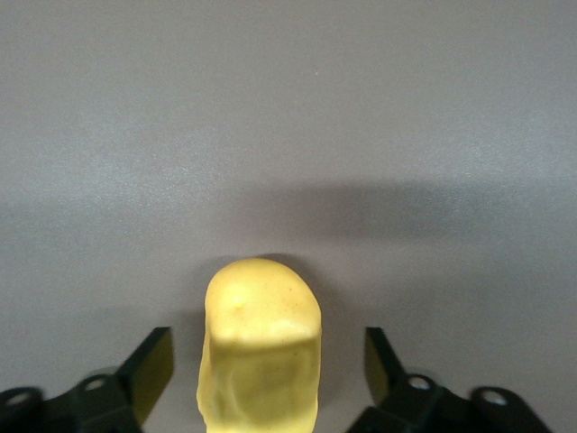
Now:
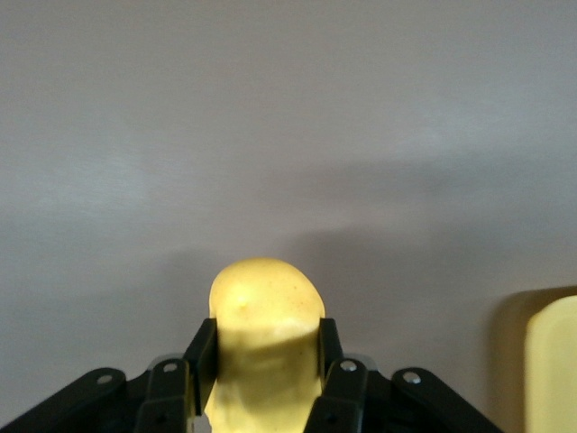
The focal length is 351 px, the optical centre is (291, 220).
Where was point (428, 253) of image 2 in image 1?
out of view
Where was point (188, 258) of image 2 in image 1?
[401, 234]
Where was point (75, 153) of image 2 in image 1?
[258, 63]
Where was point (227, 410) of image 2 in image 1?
moved
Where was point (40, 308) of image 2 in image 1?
[175, 286]
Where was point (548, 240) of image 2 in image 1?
out of view
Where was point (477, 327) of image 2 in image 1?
out of view
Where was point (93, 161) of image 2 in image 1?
[282, 78]
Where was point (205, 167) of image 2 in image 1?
[443, 102]
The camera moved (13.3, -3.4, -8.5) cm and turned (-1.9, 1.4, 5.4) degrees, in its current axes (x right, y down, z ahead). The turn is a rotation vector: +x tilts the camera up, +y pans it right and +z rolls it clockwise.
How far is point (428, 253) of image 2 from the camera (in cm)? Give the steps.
Same point in image 1: out of view, so can't triangulate
Estimated depth ≈ 27.8 cm
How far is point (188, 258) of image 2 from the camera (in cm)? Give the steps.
Same point in image 1: (401, 234)
Lens distortion: small
With the camera's turn undone = (401, 234) rotated by (1.9, -1.4, -5.4) degrees = (392, 212)
Shift in x = 392 - 188 = 204 px
Pixels from centre = 392 - 291 = 101 px
Depth = (focal length · move right - pixels from centre · move ahead) / shift = (351 · 13.3 - 101 · (-8.5)) / 204 = (4668.3 - (-858.5)) / 204 = 5526.8 / 204 = 27.1 cm
